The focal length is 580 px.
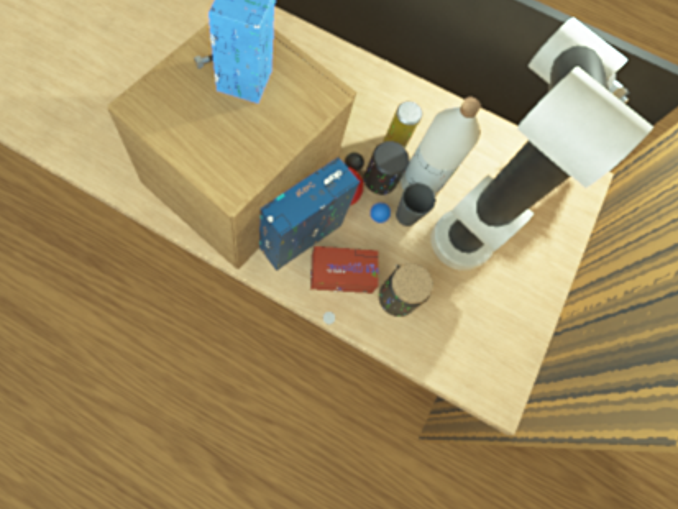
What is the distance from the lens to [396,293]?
104.2 centimetres

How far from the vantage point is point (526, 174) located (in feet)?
2.567

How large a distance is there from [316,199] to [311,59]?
23.8 centimetres

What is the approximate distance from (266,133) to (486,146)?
0.588 metres

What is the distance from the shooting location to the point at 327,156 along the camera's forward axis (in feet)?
3.553

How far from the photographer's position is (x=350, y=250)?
43.89 inches

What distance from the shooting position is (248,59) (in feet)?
2.671

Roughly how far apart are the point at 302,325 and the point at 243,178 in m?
0.965

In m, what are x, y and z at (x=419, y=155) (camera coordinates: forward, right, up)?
(1.102, 0.152, 0.189)

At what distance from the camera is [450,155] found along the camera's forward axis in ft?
3.380

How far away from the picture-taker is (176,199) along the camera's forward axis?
103.8cm

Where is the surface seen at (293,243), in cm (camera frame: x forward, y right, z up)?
(104.1, -8.3, 1.9)

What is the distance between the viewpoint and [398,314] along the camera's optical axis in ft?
3.695

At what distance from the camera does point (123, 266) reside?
1759mm

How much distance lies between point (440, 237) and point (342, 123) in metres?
0.328

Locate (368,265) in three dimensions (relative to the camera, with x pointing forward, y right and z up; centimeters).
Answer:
(111.1, 5.5, -1.9)
